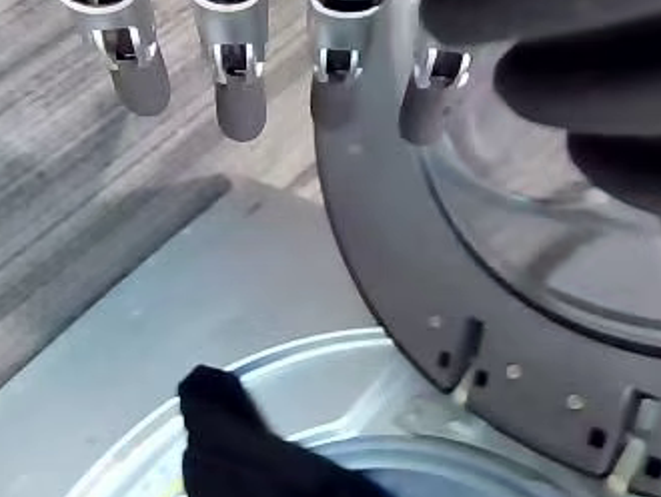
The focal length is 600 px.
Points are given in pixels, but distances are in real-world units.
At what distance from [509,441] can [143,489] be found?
0.251 meters

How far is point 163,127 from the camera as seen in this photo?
24.36 inches

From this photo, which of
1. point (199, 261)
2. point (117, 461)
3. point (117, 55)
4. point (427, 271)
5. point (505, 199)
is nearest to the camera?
point (117, 55)

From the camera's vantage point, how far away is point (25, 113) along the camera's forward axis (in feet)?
1.747

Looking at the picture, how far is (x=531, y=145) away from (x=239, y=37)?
0.181 metres

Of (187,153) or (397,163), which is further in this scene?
(187,153)

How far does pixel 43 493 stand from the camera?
464 mm

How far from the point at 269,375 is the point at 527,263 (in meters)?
0.225

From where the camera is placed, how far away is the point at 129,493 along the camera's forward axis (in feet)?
1.434

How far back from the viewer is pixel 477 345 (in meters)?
0.342

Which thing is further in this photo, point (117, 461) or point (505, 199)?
point (117, 461)

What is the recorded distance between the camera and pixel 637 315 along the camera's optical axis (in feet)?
0.915

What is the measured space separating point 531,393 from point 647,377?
0.061 m

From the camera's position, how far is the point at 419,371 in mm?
375

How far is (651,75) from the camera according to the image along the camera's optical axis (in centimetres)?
6.5

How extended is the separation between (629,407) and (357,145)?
227 millimetres

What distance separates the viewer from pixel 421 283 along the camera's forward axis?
371mm

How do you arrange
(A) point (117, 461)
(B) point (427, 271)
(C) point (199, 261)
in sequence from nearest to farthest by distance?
1. (B) point (427, 271)
2. (A) point (117, 461)
3. (C) point (199, 261)

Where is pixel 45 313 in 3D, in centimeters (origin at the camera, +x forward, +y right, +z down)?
(60.3, -27.4, 6.1)

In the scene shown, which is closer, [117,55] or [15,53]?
[117,55]

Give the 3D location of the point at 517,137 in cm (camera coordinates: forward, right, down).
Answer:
(28.0, 8.9, -5.3)

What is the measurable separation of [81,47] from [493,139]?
413 mm

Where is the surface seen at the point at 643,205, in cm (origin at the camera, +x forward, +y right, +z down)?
(8.2, 4.4, -0.6)
